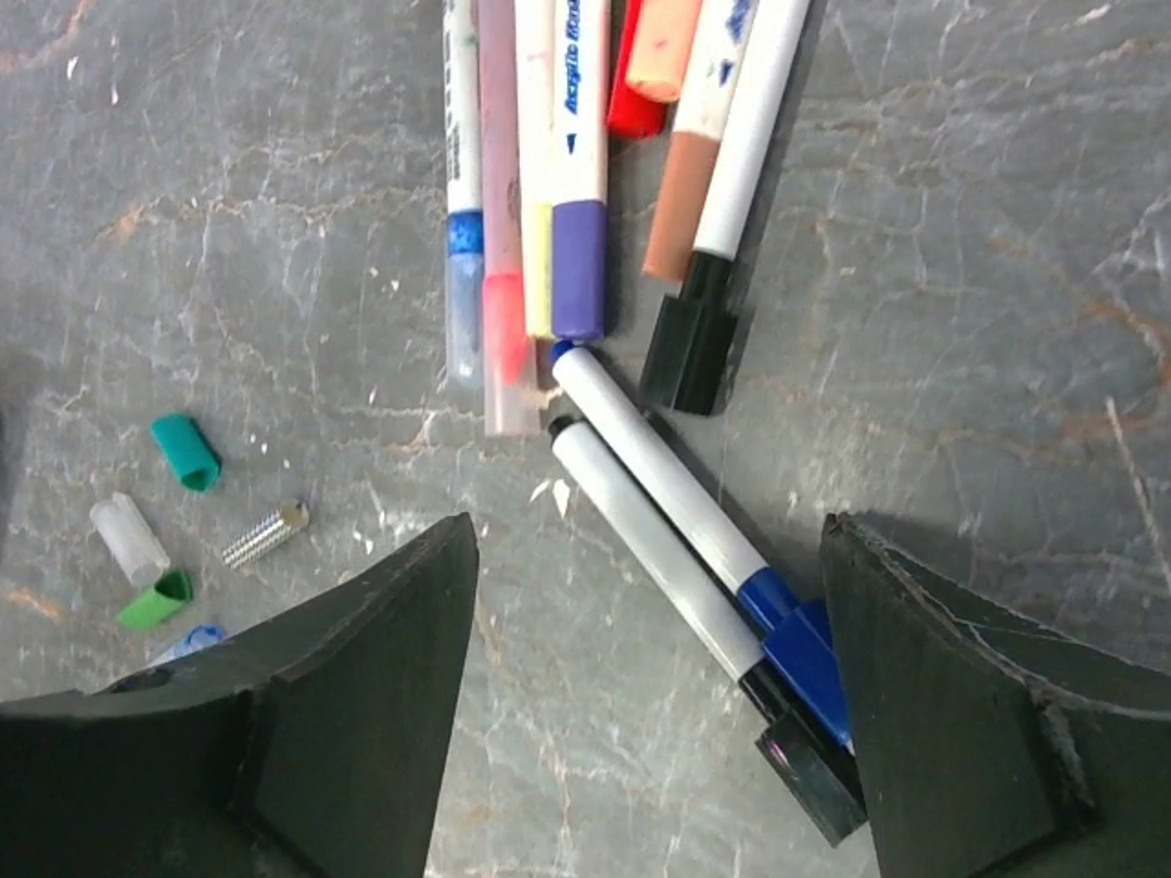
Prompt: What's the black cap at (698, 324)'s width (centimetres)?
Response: 1.6 cm

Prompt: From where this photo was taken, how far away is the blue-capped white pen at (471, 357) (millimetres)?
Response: 203 mm

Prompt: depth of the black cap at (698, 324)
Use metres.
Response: 0.160 m

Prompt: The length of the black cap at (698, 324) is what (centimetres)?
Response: 3.2 cm

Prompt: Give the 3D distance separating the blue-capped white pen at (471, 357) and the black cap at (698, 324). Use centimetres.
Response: 7.1 cm

